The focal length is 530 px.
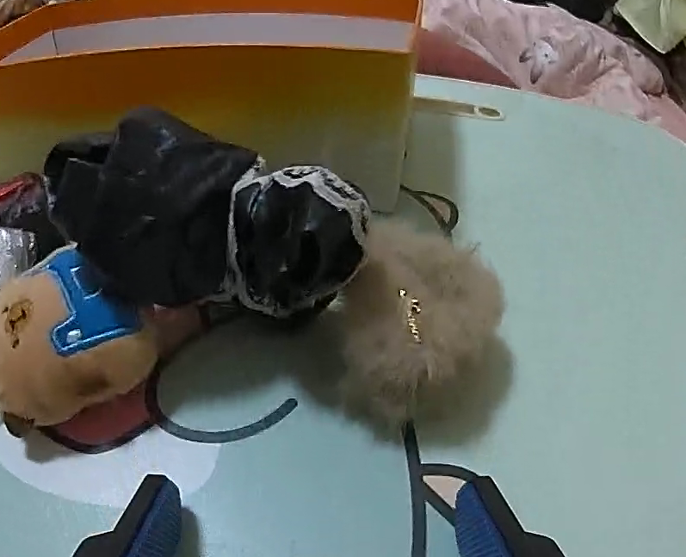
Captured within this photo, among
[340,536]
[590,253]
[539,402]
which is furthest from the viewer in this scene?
[590,253]

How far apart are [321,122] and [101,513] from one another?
0.142 meters

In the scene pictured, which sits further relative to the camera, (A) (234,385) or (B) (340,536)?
(A) (234,385)

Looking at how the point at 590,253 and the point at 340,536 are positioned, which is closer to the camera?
the point at 340,536

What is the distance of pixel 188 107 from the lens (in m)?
0.184

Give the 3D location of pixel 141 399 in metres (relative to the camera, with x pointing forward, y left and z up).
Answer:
(0.138, 0.056, -0.033)

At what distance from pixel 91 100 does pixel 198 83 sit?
48 mm

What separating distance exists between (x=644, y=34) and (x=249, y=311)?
1116mm

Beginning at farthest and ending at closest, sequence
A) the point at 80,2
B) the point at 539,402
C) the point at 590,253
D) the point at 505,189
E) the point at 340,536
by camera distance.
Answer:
the point at 80,2 → the point at 505,189 → the point at 590,253 → the point at 539,402 → the point at 340,536

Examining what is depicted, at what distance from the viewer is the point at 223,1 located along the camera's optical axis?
265 mm

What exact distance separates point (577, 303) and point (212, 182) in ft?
0.430

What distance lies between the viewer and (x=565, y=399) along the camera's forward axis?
145 mm

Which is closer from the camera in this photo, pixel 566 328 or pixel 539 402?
pixel 539 402

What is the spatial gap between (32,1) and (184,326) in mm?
1455

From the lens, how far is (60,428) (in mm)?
128

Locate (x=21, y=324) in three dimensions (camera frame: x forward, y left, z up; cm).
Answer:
(11.8, 8.2, -0.9)

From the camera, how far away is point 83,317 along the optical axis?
122mm

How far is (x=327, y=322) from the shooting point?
163mm

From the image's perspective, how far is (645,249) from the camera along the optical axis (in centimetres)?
20.7

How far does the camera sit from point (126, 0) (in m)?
0.268

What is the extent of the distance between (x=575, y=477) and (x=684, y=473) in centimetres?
3.9

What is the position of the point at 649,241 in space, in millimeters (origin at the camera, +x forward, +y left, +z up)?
(211, -138, 21)

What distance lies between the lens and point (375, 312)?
12.8 cm
